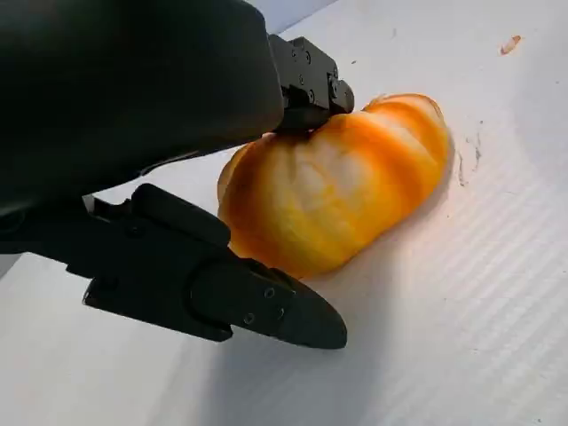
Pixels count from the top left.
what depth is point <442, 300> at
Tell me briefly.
Along the camera's viewing axis, point <442, 300> is 11.6 cm out.
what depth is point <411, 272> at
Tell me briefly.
Along the camera's viewing axis, point <411, 272> is 12.9 cm out.
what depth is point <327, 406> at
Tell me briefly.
Along the camera's viewing axis, point <327, 406> is 11.6 cm out.
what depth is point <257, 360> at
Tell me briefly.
Along the camera's viewing axis, point <257, 360> is 14.3 cm out.
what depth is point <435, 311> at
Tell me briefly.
Along the camera's viewing axis, point <435, 311> is 11.5 cm out.
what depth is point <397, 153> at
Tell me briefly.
Along the camera's viewing axis, point <397, 153> is 12.8 cm out.
